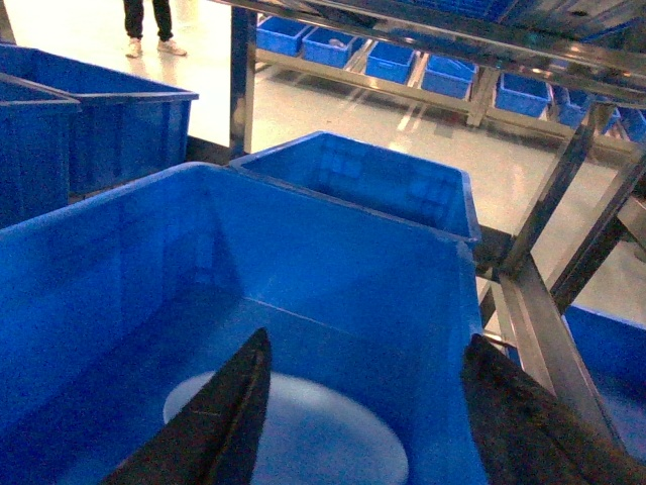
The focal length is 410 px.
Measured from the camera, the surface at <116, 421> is 33.9 centimeters away.
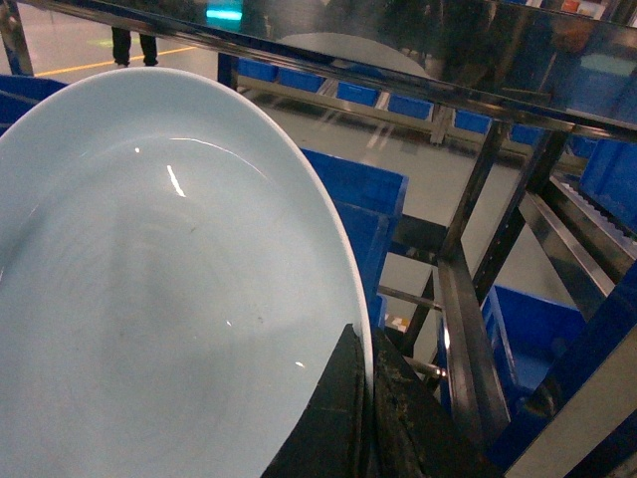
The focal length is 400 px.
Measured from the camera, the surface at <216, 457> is 11.3 centimeters away.
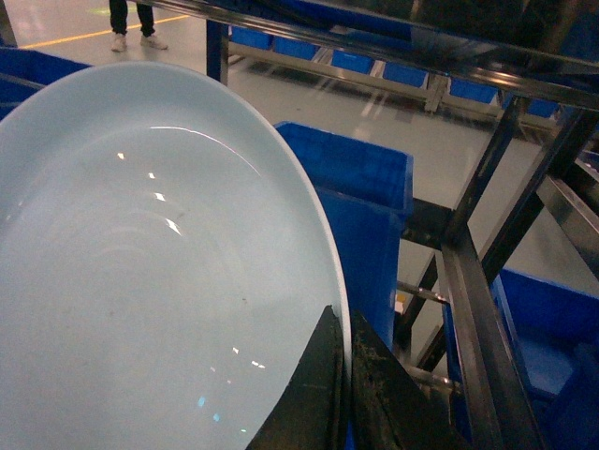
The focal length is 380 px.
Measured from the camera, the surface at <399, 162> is 90.9 centimeters away.
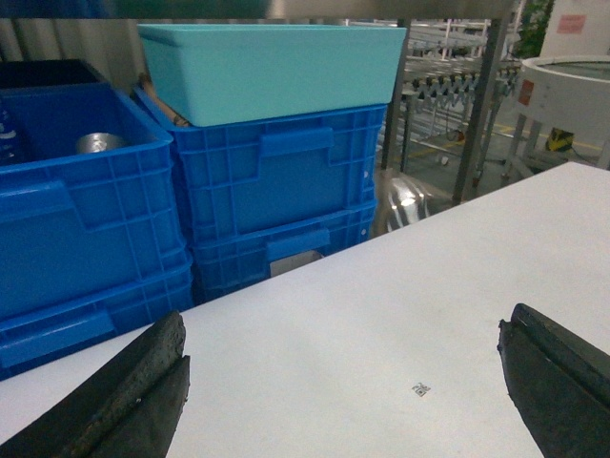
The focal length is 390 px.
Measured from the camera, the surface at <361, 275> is 55.3 centimeters away.
